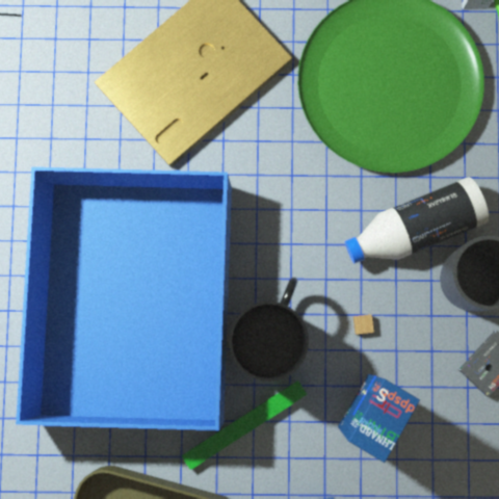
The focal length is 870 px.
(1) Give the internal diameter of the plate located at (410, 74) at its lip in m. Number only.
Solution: 0.232
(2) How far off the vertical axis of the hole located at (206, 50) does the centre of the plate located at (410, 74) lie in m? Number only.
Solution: 0.234
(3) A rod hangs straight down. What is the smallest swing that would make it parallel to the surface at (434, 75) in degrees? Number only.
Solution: 90
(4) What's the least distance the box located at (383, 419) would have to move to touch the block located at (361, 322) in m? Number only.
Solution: 0.050
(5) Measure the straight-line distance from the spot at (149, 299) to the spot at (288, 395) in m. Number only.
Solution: 0.207
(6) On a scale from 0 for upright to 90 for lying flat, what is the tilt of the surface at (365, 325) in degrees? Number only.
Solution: 90
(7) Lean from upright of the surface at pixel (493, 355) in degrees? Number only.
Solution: 90
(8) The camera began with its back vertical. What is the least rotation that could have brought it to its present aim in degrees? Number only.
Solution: 83
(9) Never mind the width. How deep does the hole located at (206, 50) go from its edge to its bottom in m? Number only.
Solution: 0.005
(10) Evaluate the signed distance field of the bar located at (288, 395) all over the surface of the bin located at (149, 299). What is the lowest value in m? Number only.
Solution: 0.005
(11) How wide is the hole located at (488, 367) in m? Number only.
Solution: 0.009
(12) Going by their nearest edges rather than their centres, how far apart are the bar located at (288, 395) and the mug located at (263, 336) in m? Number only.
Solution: 0.014
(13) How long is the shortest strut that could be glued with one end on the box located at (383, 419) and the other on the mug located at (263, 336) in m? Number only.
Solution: 0.079
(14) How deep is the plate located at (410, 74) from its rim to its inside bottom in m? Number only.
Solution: 0.014
